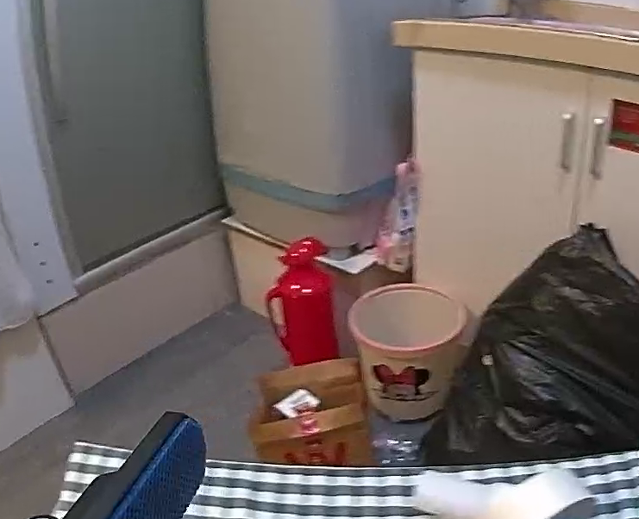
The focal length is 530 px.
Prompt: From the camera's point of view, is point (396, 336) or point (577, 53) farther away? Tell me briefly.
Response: Of point (577, 53) and point (396, 336), the more remote from the camera is point (396, 336).

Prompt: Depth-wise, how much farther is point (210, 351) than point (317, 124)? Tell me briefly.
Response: The camera's distance to point (210, 351) is greater than its distance to point (317, 124) by 359 millimeters.

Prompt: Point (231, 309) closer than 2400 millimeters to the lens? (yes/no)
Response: Yes

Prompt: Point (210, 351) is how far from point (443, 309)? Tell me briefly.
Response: A straight line from point (443, 309) to point (210, 351) would be 653 millimeters long.

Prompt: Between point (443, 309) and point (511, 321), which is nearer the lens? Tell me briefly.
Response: Between point (511, 321) and point (443, 309), the lens is nearest to point (511, 321).

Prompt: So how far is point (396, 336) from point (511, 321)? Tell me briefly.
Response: A straight line from point (396, 336) to point (511, 321) would be 325 millimeters long.

